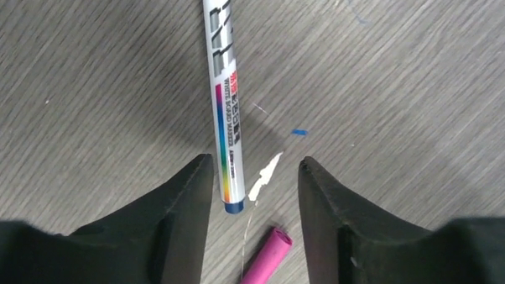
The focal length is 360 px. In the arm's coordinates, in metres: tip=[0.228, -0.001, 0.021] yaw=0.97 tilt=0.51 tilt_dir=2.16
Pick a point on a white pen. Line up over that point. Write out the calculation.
White pen: at (221, 65)
Where the gripper would land: (247, 147)
Gap right in the image ≈ -0.010 m
Gap up in the image ≈ 0.040 m
Image right, in the arm's axes = (cos(yaw), sin(yaw)) = (cos(0.97), sin(0.97)) = (0.565, 0.825)
Image up, in the arm's axes = (-sin(yaw), cos(yaw)) = (-0.825, 0.565)
Move = gap right × image right + gap up × image up = -0.010 × (0.565, 0.825) + 0.040 × (-0.825, 0.565) = (-0.039, 0.014) m
Target = tip + move = (0.228, -0.001) + (-0.039, 0.014) = (0.189, 0.013) m
Distance to move = √((-0.039)² + 0.014²) = 0.041 m
Lined up before the move (within 0.02 m)? 0.041 ≥ 0.02, so no
